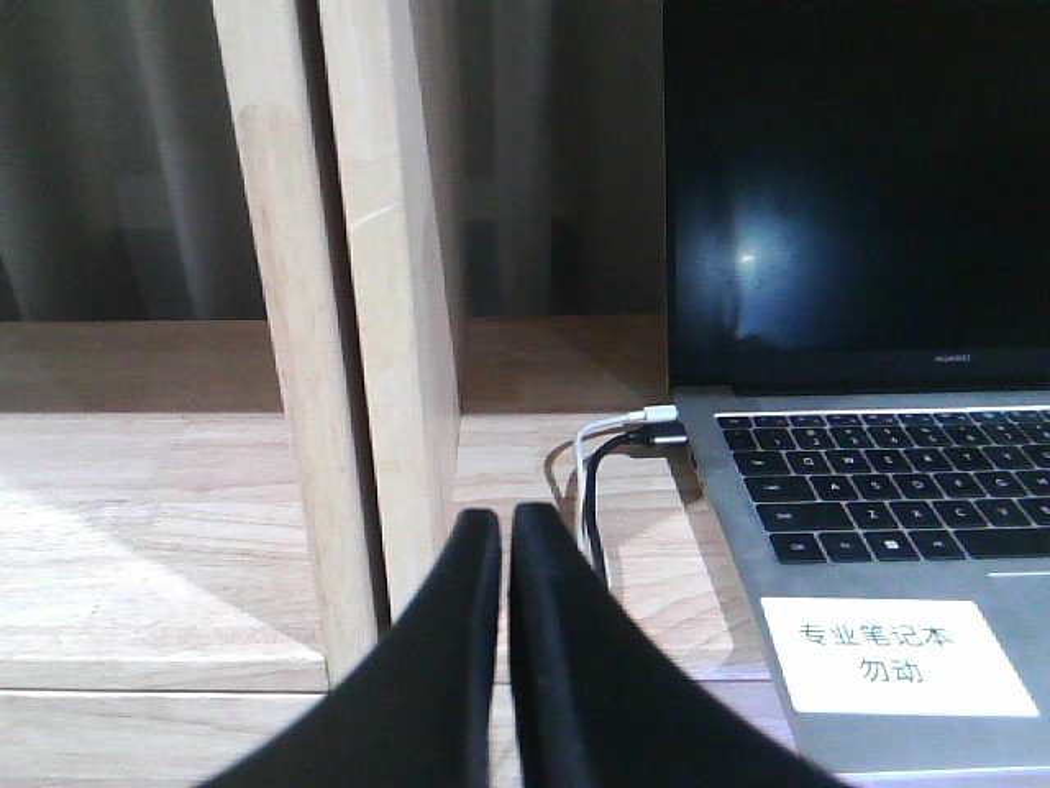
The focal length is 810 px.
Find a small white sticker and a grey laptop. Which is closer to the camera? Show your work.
Small white sticker: pixel (855, 655), depth ≈ 28.5 cm
Grey laptop: pixel (858, 143), depth ≈ 42.7 cm
Compare the depths: 28.5 < 42.7
Closer: small white sticker
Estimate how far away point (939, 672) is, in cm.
27.8
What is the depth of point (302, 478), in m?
0.26
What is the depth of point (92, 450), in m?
0.43
